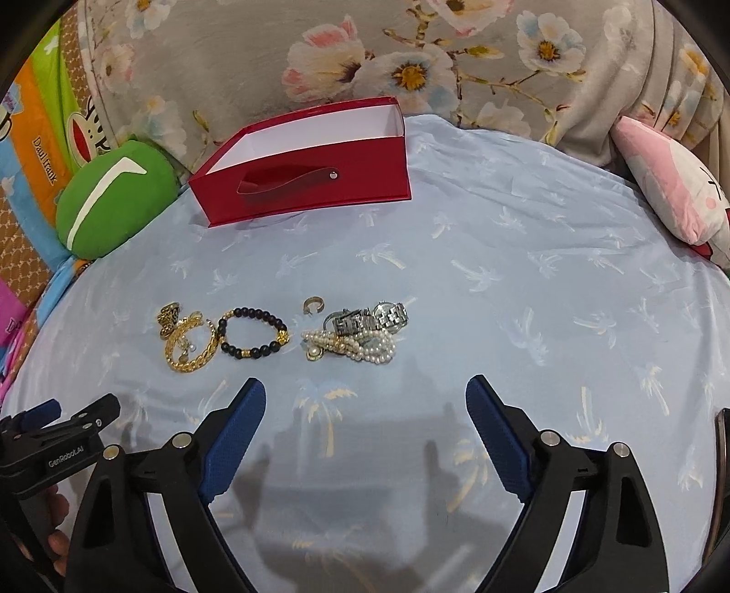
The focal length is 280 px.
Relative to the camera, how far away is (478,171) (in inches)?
16.00

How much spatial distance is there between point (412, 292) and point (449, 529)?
0.599 feet

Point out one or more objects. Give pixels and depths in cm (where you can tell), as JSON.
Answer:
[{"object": "green round cushion", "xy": [113, 200]}, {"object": "strap handle", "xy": [310, 183], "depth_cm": 33.9}, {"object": "white pearl strand", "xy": [354, 345]}, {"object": "pale blue palm-print sheet", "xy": [524, 283], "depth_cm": 23.2}, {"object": "pink plush pillow", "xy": [676, 191]}, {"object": "thick gold chain bracelet", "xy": [188, 345]}]

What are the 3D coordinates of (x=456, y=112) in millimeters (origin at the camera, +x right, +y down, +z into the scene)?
(193, -420, 487)

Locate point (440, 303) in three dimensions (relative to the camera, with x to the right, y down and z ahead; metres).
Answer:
(0.060, -0.002, 0.226)

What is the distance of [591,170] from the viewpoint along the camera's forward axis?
0.390 m

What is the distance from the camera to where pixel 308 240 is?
32.0cm

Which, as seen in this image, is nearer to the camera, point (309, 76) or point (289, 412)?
point (289, 412)

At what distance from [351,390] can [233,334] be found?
119 millimetres

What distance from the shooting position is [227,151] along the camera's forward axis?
17.10 inches

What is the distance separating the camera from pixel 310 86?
0.444 m

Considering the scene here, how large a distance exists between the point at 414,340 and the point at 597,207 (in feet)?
1.384

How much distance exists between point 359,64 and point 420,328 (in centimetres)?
53.1

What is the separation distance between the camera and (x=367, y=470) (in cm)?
14.1

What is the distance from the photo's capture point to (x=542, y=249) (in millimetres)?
266

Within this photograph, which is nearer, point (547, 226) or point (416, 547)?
point (416, 547)

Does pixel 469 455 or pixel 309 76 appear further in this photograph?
pixel 309 76

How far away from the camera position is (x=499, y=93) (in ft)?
1.364
